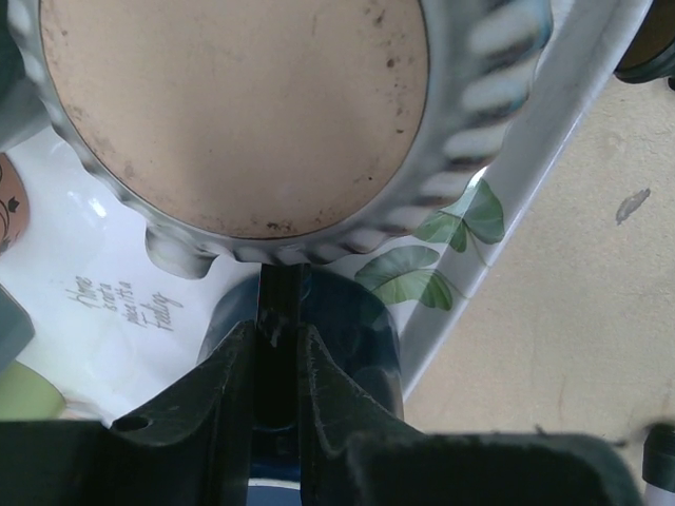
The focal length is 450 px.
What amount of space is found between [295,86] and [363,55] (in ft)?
0.040

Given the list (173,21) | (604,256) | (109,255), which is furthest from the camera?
(109,255)

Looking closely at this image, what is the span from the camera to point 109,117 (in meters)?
0.081

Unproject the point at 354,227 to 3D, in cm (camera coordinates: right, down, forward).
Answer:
(0.3, -0.5, 9.7)

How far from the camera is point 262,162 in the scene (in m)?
0.086

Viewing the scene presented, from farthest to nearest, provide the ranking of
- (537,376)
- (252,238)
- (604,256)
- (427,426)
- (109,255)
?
1. (427,426)
2. (537,376)
3. (109,255)
4. (604,256)
5. (252,238)

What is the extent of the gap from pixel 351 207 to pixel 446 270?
0.097 metres

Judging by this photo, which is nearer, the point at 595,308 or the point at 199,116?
the point at 199,116

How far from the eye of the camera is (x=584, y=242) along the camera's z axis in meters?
0.173

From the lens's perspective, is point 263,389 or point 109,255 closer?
point 263,389

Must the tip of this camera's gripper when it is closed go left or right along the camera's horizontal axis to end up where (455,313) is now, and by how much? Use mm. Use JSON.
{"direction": "right", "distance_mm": 65}

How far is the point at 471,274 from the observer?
17.0 cm

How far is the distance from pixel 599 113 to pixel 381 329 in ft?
0.329

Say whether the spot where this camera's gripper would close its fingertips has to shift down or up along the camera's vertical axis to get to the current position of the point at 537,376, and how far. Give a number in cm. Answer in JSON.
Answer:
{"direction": "down", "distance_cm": 3.4}

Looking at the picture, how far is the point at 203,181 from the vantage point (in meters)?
0.089

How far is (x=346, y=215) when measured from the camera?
0.094 m

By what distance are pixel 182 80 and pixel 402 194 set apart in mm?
47

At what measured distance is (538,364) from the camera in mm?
218

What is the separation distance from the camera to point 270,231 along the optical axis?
9.6 centimetres

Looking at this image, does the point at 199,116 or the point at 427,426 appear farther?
the point at 427,426

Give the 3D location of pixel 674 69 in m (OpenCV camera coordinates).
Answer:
(0.084, -0.046, 0.120)

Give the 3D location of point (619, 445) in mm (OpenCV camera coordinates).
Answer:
(149, 102, 250)

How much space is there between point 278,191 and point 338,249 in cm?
2.1

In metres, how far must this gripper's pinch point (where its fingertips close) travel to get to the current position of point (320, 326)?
0.017

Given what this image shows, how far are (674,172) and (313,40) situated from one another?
0.446 feet

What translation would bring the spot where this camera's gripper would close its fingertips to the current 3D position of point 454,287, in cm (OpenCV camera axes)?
(6.4, -1.2, 3.1)

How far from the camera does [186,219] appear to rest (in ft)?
0.314
